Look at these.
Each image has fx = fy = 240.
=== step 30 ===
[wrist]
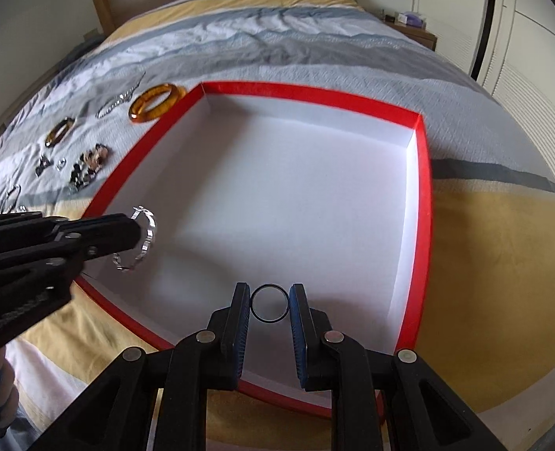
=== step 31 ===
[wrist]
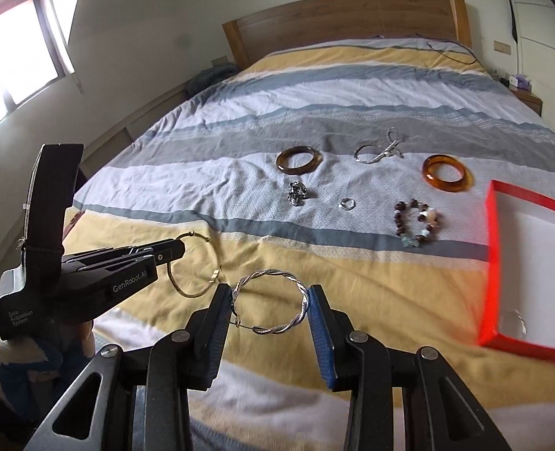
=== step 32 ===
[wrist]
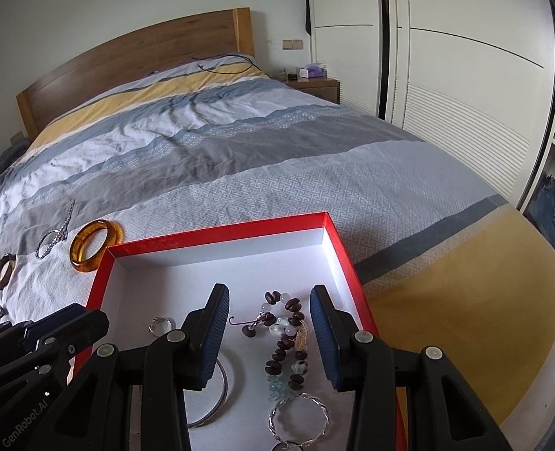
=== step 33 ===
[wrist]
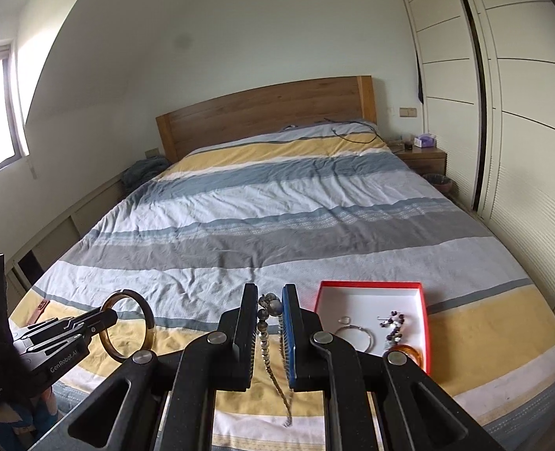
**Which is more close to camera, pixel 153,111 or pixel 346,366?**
pixel 346,366

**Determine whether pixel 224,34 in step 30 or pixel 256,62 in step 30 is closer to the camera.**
pixel 256,62 in step 30

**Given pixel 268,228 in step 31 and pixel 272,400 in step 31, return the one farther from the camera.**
pixel 268,228 in step 31

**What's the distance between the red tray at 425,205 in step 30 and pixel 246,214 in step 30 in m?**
0.112 meters

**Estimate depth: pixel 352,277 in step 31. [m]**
0.229 meters

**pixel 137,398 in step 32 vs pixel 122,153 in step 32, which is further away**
pixel 122,153 in step 32

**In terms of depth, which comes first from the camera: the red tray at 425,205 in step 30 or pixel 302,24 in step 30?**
the red tray at 425,205 in step 30

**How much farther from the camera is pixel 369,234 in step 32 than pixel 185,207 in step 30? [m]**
0.047 meters

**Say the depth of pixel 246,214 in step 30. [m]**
0.160 meters

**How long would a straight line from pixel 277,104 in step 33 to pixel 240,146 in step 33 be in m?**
0.488 meters

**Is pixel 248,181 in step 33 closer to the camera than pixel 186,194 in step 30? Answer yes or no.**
no

